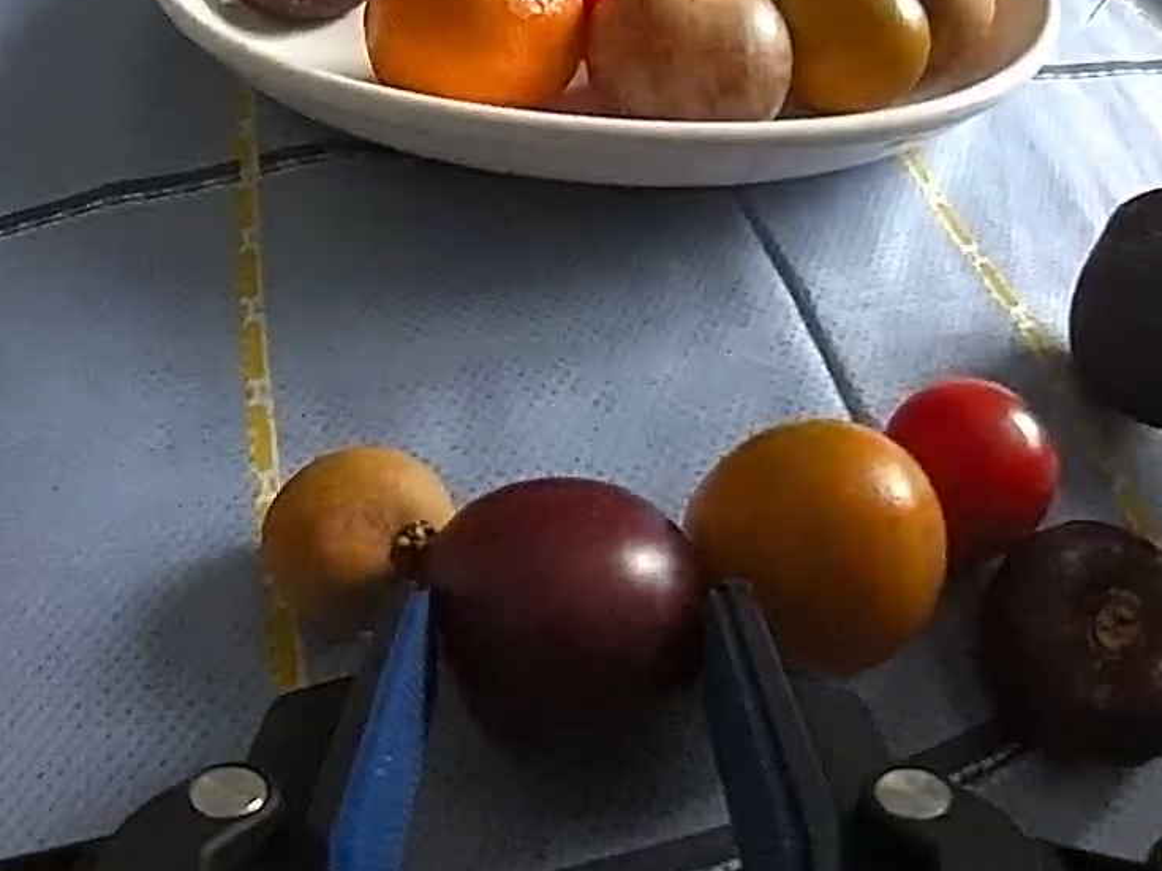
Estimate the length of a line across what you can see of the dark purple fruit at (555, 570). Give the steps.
Real size ~ 3.5 cm
Edges: (520, 480), (619, 734)
Size in pixels = sqrt((619 - 520)**2 + (734 - 480)**2) = 273 px
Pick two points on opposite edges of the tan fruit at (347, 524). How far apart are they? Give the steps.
Real size ~ 2.9 cm
Edges: (286, 604), (405, 452)
Size in pixels = sqrt((405 - 286)**2 + (604 - 452)**2) = 193 px
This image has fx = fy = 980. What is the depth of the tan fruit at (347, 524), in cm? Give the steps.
Depth = focal length * real size / size in pixels = 980 * 2.9 / 193 = 14.7 cm
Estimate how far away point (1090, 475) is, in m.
0.172
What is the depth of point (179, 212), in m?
0.206
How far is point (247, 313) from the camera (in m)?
0.187
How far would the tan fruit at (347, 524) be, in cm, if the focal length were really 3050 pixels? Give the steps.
Depth = focal length * real size / size in pixels = 3050 * 2.9 / 193 = 45.8 cm
